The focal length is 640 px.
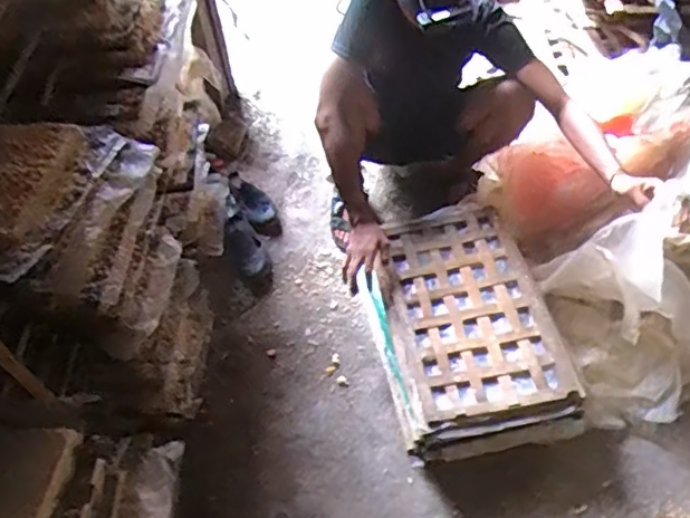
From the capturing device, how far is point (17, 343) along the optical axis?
3.242 ft

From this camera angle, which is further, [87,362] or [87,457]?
[87,362]

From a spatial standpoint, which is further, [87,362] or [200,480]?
[200,480]

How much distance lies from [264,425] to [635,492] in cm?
81.4

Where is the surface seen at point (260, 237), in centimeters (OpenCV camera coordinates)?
(-23.4, -6.1, 178.9)

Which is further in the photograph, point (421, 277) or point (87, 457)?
point (421, 277)

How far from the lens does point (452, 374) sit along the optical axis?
134.2cm

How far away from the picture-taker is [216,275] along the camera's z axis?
159.0 centimetres

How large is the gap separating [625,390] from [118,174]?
1.14 meters

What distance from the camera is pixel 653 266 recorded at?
3.891 ft

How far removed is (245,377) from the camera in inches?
60.69

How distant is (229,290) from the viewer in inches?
63.84

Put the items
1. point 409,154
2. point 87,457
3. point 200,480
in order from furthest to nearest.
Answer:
point 409,154 > point 200,480 > point 87,457

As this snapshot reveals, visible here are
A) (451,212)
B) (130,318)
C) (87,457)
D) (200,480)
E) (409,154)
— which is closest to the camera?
(87,457)

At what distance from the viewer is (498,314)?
1.42 meters

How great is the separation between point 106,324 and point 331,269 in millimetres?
719

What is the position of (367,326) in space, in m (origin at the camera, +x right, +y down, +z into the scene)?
(0.057, 0.168, 1.596)

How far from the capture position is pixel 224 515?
135.7cm

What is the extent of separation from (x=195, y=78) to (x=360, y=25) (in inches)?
22.17

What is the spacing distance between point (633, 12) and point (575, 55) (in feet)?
0.92

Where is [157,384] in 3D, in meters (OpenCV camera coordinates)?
(-0.377, 0.253, 1.297)

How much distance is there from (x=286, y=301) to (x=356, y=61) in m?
0.62

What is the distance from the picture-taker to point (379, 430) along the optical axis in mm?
1454
